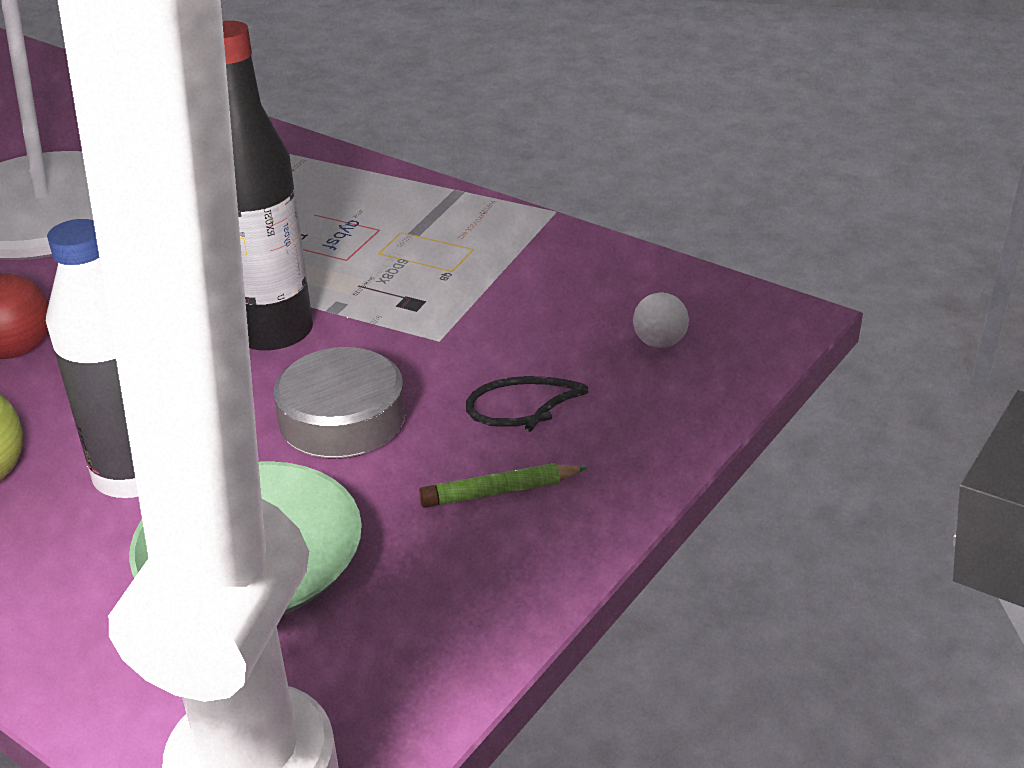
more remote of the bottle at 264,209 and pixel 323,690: the bottle at 264,209
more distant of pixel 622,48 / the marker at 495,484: pixel 622,48
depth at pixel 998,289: 2.030m
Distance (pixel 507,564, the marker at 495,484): 0.060m
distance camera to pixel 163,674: 0.541m
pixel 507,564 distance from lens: 0.757m
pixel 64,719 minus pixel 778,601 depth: -1.093m
